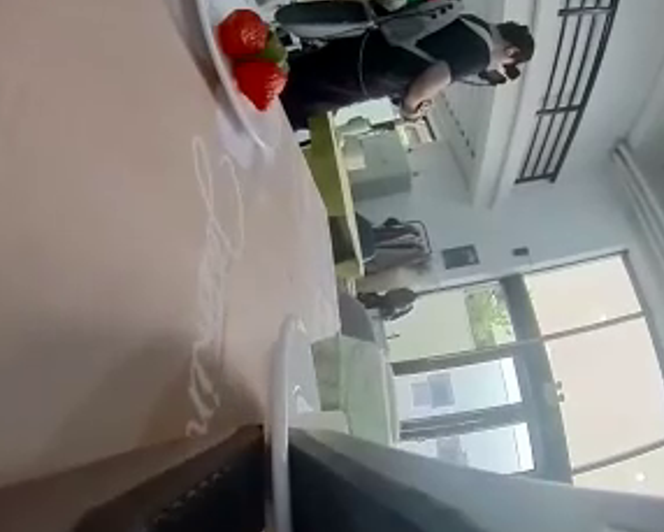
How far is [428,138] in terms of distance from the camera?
16.118 feet

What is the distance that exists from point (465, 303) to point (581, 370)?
5.217ft

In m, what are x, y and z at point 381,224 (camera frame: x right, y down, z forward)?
(0.653, -0.542, 4.576)

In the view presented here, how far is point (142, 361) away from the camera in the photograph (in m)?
0.093

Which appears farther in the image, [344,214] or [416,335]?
[416,335]

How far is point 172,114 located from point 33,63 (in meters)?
0.073

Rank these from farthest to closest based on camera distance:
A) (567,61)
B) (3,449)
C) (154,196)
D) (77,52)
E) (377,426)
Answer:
(567,61)
(377,426)
(154,196)
(77,52)
(3,449)

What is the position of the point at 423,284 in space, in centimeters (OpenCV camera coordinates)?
(112.6, 22.7, 431.4)

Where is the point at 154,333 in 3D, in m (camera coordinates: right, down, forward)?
(-0.055, 0.022, 0.101)

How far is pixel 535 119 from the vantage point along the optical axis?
12.070 feet

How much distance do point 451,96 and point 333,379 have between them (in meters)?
5.090

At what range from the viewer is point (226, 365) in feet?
0.475

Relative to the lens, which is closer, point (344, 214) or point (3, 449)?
point (3, 449)

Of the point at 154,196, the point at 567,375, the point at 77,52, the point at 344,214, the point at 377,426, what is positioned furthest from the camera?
the point at 567,375

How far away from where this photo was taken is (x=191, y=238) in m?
0.135

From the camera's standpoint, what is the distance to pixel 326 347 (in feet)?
0.879

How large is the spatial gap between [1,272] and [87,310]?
0.082 ft

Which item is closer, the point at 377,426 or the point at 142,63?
the point at 142,63

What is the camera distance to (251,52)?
0.198 meters

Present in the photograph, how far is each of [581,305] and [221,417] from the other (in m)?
4.917

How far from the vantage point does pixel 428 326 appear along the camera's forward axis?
14.182 ft

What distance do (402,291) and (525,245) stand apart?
1.721m

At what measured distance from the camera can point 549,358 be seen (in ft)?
12.519
